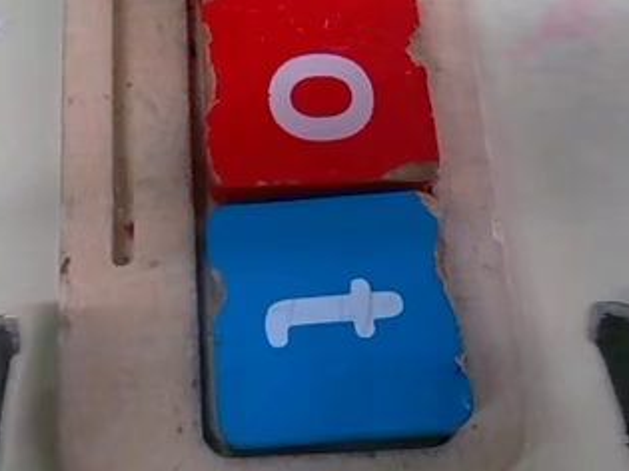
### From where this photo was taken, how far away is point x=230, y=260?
9.6 cm

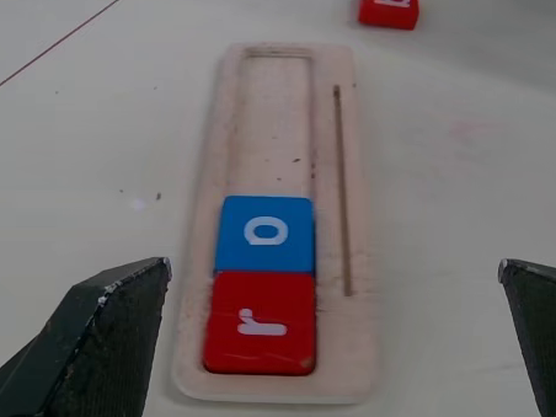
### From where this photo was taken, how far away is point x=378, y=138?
19.3 cm

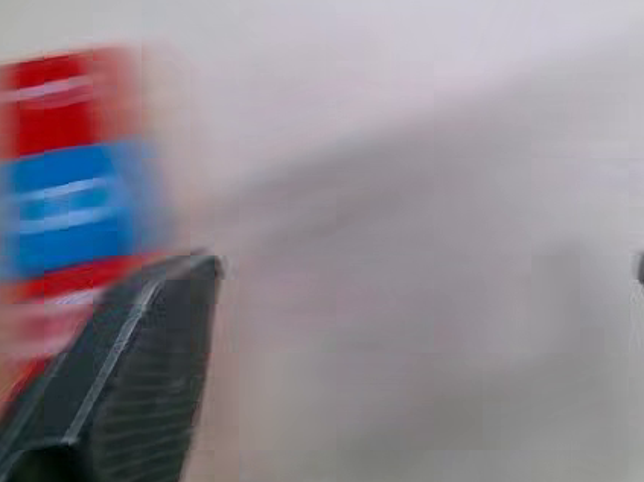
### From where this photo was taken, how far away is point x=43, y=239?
13.0 cm

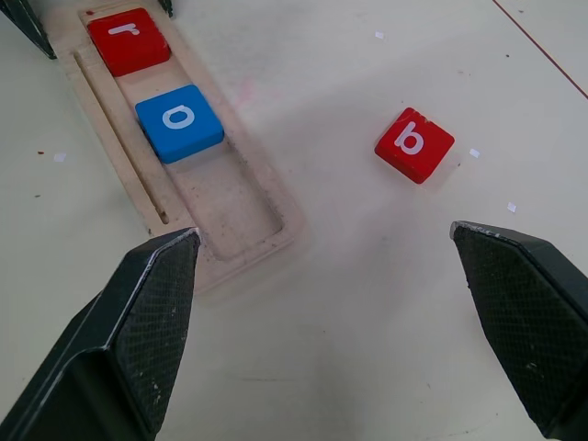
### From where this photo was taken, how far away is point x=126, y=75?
18.4 cm

